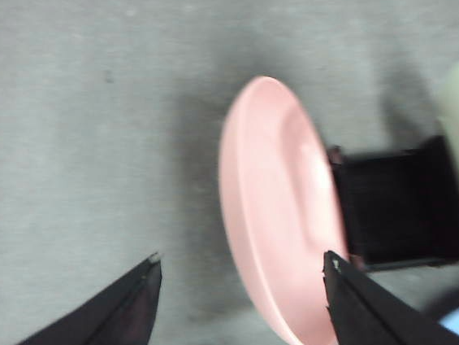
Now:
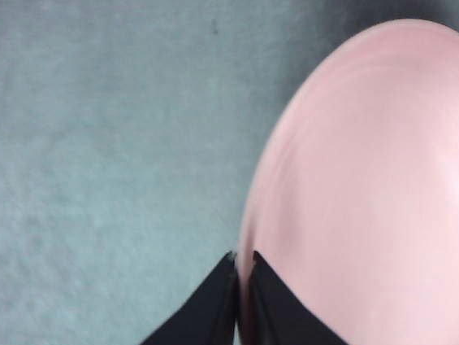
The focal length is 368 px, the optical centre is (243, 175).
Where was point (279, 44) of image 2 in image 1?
[174, 97]
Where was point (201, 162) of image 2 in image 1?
[88, 208]
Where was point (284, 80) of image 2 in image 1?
[180, 129]
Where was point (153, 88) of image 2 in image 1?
[36, 131]
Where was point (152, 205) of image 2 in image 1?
[25, 259]
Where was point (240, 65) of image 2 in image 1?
[135, 113]
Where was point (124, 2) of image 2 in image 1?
[11, 46]
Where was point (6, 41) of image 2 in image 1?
out of view
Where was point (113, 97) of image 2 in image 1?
out of view
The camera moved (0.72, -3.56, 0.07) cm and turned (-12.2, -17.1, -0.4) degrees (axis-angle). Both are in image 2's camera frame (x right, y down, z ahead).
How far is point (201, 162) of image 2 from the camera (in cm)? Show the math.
Match in image 1: (88, 208)
Lens distortion: small
With the camera's turn undone = (88, 208) rotated by (12.2, 17.1, 0.4) degrees = (206, 129)
Disparity in y = 129 − 162 = -33 px
Pixels from centre = 129 − 175 = -46 px
Depth = (focal length × move down − pixels from centre × move ahead) ÷ disparity = (368 × (-3.56) − (-46) × 0.07) ÷ (-33) = (-1310.08 − (-3.22)) ÷ (-33) = -1306.86 ÷ (-33) = 39.6 cm
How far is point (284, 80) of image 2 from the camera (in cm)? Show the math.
Match in image 1: (180, 129)
Lens distortion: small
With the camera's turn undone = (180, 129) rotated by (12.2, 17.1, 0.4) degrees = (291, 46)
Disparity in y = 46 − 80 = -34 px
Pixels from centre = 46 − 175 = -129 px
Depth = (focal length × move down − pixels from centre × move ahead) ÷ disparity = (368 × (-3.56) − (-129) × 0.07) ÷ (-34) = (-1310.08 − (-9.03)) ÷ (-34) = -1301.05 ÷ (-34) = 38.3 cm
